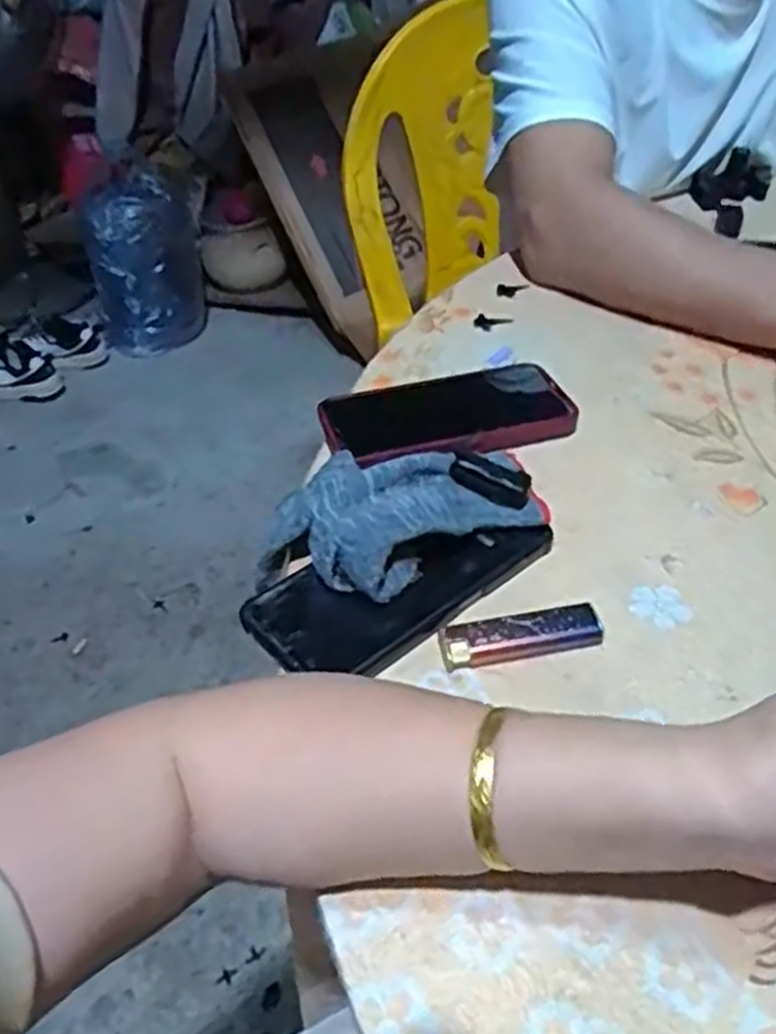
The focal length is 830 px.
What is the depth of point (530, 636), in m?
0.400
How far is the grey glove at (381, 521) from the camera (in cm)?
44.9
